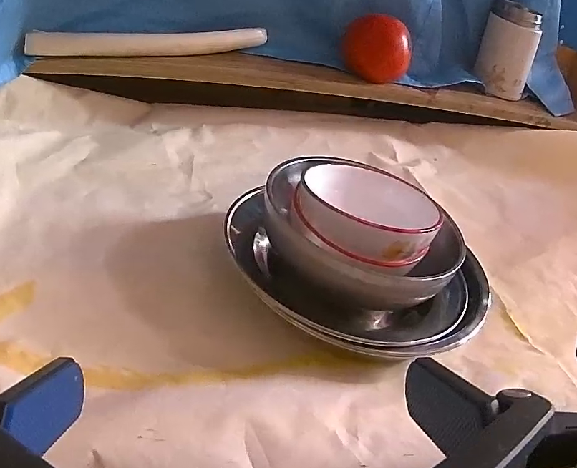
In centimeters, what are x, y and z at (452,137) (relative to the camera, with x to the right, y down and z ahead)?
(18.7, -10.8, 58.6)

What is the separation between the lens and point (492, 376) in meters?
0.30

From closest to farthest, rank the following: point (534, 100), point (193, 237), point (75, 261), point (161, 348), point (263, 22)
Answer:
point (161, 348) → point (75, 261) → point (193, 237) → point (263, 22) → point (534, 100)

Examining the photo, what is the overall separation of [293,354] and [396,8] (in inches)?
15.99

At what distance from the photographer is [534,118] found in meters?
0.58

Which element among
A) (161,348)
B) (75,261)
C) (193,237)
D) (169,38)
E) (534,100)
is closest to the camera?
(161,348)

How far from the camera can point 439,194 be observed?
0.50m

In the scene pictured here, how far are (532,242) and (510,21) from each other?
26.6 centimetres

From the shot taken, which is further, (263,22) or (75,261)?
(263,22)

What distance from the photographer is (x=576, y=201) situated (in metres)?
0.56

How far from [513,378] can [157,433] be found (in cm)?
21.1

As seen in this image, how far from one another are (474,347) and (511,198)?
256mm

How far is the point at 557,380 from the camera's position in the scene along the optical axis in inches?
11.91

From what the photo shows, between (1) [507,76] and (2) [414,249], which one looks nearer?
(2) [414,249]

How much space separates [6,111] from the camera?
0.42 metres

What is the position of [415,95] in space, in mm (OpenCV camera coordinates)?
(132, -141, 532)

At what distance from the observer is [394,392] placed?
0.28 metres

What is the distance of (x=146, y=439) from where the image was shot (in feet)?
0.71

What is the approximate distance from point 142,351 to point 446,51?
1.631 feet

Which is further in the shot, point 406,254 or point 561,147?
point 561,147

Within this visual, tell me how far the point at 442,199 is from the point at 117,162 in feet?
0.96

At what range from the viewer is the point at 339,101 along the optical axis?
55.7 cm

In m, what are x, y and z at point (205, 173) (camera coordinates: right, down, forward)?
(-0.068, -0.050, 0.441)
